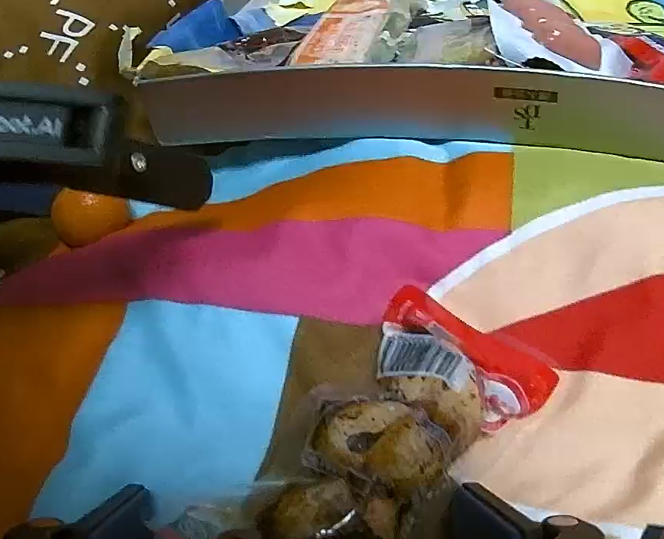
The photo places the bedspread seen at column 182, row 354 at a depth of 17.4 centimetres.
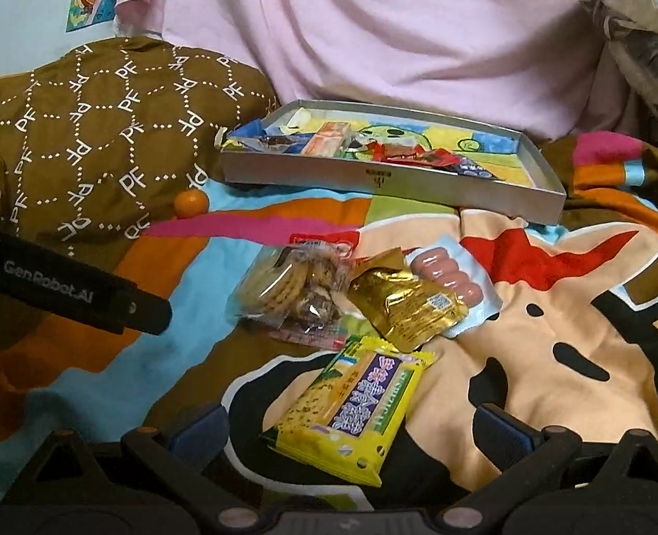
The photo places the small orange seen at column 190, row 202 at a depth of 36.7 centimetres.
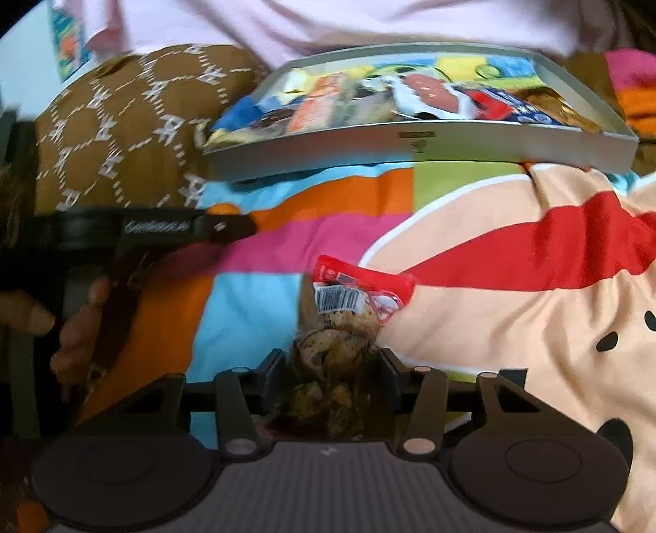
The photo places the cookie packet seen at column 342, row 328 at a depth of 13.1 centimetres.
